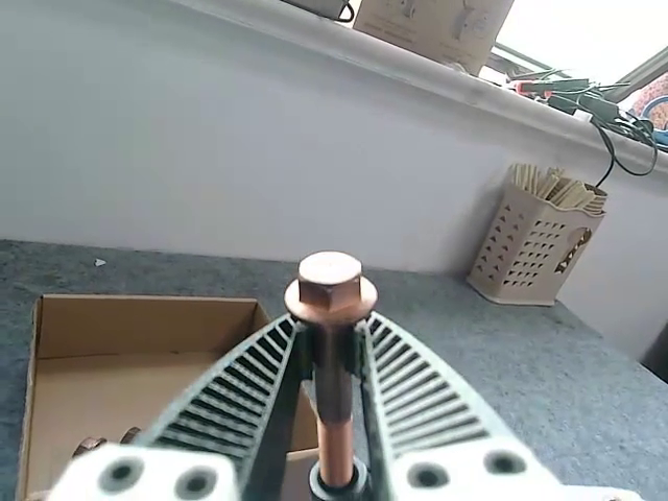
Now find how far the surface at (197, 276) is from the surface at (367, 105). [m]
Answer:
0.251 m
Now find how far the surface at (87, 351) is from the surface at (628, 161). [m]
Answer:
0.674 m
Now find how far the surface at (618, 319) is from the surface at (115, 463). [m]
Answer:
1.024 m
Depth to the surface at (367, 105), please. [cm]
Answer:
50.2 cm
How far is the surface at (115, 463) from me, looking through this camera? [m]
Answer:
0.075 m
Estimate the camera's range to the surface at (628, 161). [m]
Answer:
0.637 m
